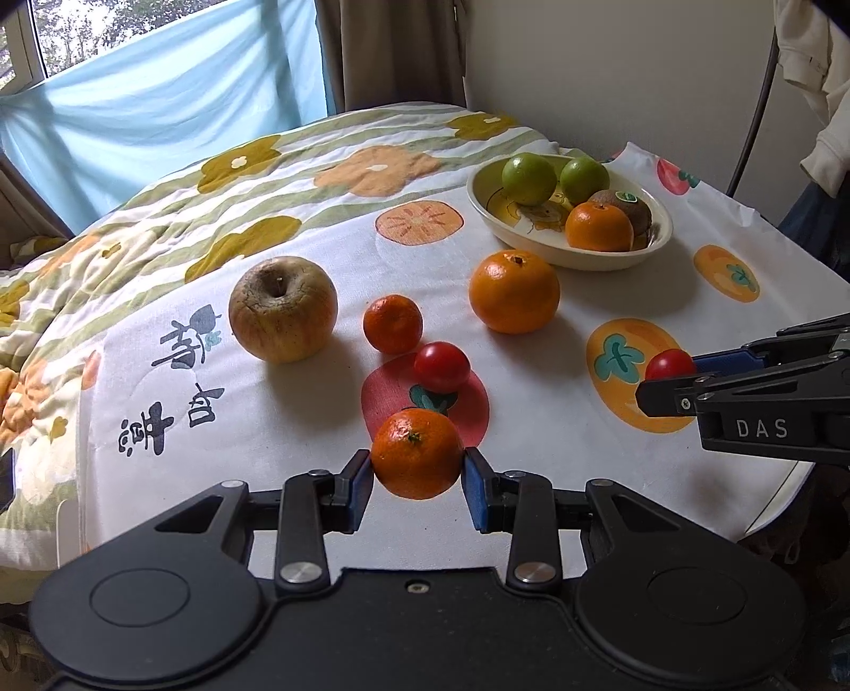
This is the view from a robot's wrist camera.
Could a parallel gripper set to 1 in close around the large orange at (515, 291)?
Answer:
nope
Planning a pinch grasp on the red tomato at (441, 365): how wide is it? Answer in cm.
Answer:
approximately 3.3 cm
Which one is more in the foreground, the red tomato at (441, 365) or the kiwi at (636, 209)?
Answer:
the red tomato
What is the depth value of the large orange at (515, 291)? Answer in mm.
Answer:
approximately 238 mm
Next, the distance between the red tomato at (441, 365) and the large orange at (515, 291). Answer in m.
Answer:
approximately 0.066 m
